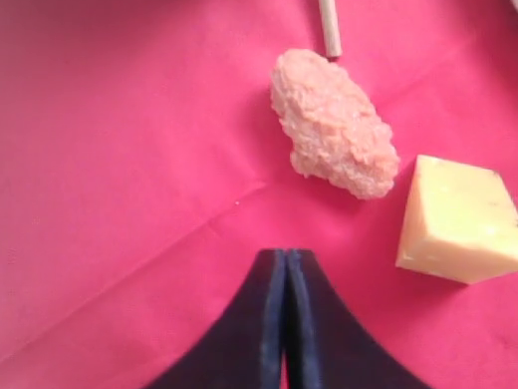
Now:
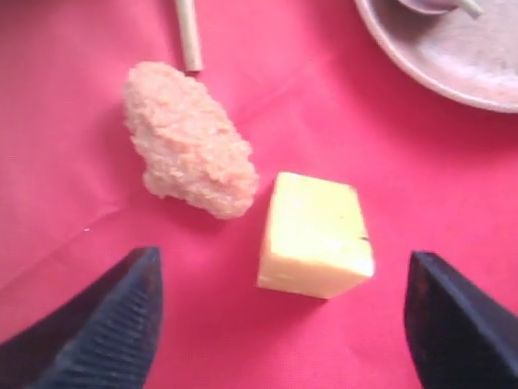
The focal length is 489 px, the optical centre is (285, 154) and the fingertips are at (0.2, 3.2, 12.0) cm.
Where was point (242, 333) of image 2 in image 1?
[380, 309]
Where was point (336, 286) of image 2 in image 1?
[486, 272]
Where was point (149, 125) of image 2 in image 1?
[297, 109]
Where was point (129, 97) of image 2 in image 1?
[278, 82]
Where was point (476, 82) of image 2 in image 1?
out of view
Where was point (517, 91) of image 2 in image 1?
out of view
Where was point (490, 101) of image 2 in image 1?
out of view
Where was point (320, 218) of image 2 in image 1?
[471, 203]
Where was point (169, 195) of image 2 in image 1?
[313, 175]
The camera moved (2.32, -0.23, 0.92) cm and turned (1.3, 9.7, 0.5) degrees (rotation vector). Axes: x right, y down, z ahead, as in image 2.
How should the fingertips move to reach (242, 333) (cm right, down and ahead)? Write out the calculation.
Match in image 1: (380, 309)
Lens distortion: small
Corrected for the turn = (380, 309) rotated by (-1.3, -9.7, -0.5) degrees = (298, 318)
Shift in x = 298 - 242 = 56 px
Pixels from centre = 298 - 285 = 13 px
Depth = (focal length * move right - pixels from centre * move ahead) / shift = (489 * 2.32 - 13 * 0.92) / 56 = (1134.48 - 11.96) / 56 = 1122.52 / 56 = 20.0 cm
Right of the camera = (x - centre x) * depth / focal length = (242 - 285) * 20.0 / 489 = -1.8 cm
Down from the camera = (y - centre y) * depth / focal length = (333 - 154) * 20.0 / 489 = 7.3 cm
Offset = (right, down, depth) - fingertips = (-1.8, 7.3, 20.0) - (0.2, 3.2, 12.0) = (-2.0, 4.1, 8.0) cm
Between the fingers? no
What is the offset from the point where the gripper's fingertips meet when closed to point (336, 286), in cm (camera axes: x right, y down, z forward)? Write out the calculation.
Match in image 1: (486, 272)
Lens distortion: small
Corrected for the turn = (486, 272) rotated by (-1.3, -9.7, -0.5) degrees = (397, 276)
Shift in x = 397 - 336 = 61 px
Pixels from centre = 397 - 285 = 112 px
Depth = (focal length * move right - pixels from centre * move ahead) / shift = (489 * 2.32 - 112 * 0.92) / 61 = (1134.48 - 103.04) / 61 = 1031.44 / 61 = 16.9 cm
Right of the camera = (x - centre x) * depth / focal length = (336 - 285) * 16.9 / 489 = 1.8 cm
Down from the camera = (y - centre y) * depth / focal length = (286 - 154) * 16.9 / 489 = 4.6 cm
Offset = (right, down, depth) - fingertips = (1.8, 4.6, 16.9) - (0.2, 3.2, 12.0) = (1.6, 1.4, 4.9) cm
Between the fingers? no
